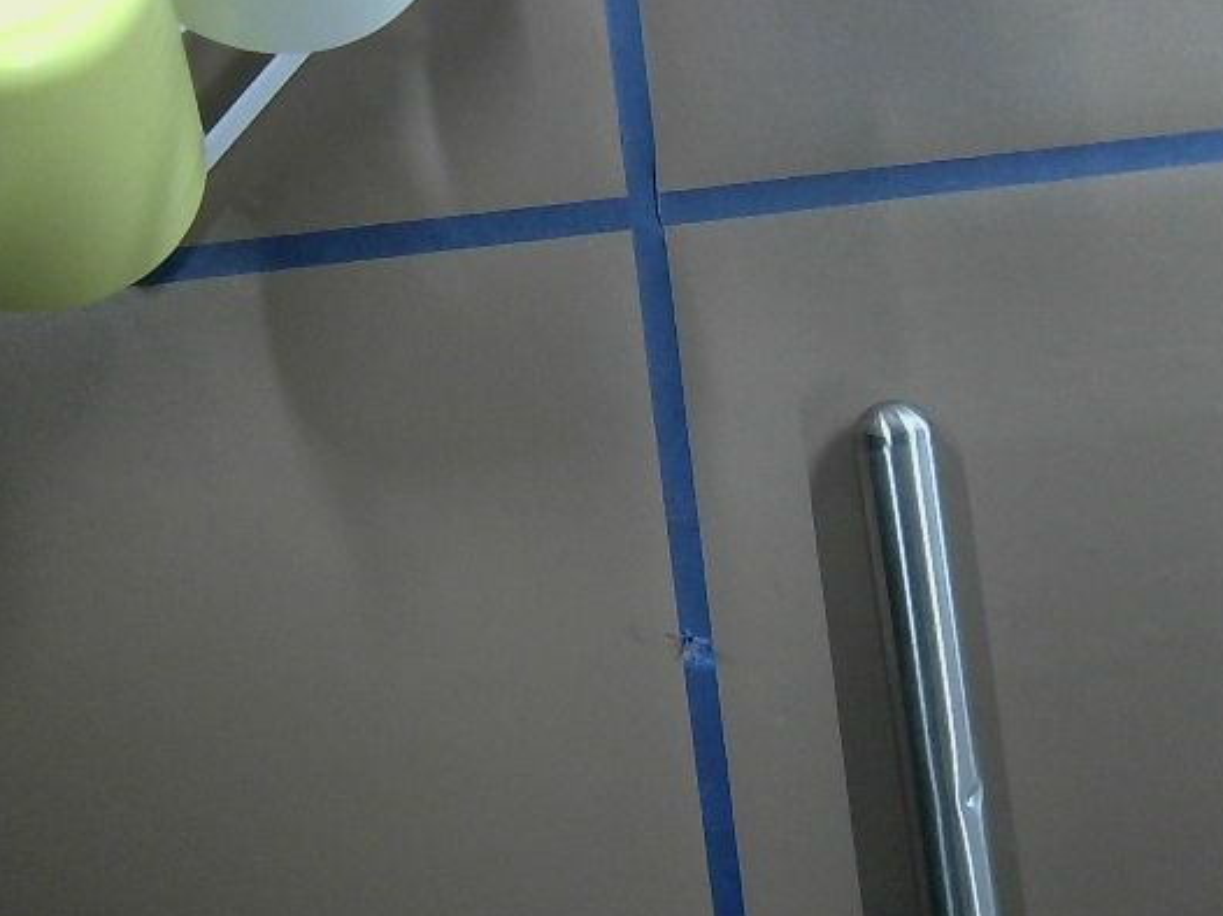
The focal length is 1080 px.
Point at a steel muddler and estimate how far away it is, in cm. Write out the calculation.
Pixel: (933, 691)
Edges: (900, 697), (967, 689)
Size in the image = sqrt((967 - 900)^2 + (697 - 689)^2) = 67 px
Physical size ≈ 2.0 cm
Depth = focal length * physical size / size in the image = 1080 * 2.0 / 67 = 32.2 cm
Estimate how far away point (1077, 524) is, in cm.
33.3
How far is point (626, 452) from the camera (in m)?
0.324
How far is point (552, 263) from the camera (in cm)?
31.8
